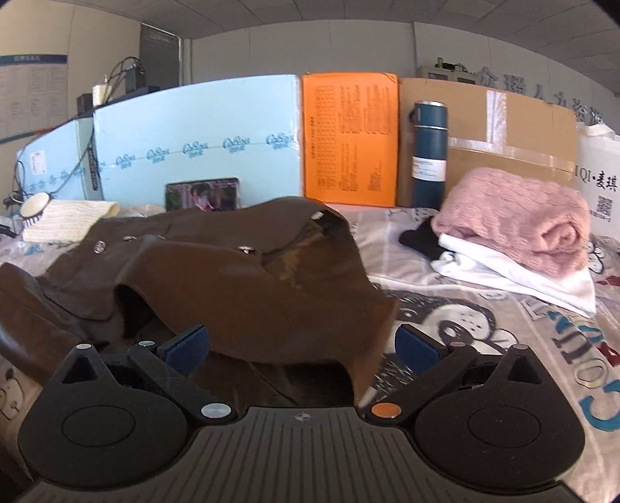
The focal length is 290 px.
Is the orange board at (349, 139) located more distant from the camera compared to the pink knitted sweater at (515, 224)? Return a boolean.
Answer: true
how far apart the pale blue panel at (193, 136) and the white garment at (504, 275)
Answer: about 563 mm
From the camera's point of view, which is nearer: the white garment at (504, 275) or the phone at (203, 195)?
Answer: the white garment
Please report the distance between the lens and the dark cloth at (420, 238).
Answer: about 338 mm
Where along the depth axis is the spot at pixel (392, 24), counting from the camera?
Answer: about 2760 mm
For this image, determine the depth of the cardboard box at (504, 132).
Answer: about 425 mm
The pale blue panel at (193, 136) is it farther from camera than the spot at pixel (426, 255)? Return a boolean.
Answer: true
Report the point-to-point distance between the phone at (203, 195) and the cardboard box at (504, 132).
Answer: about 614 mm
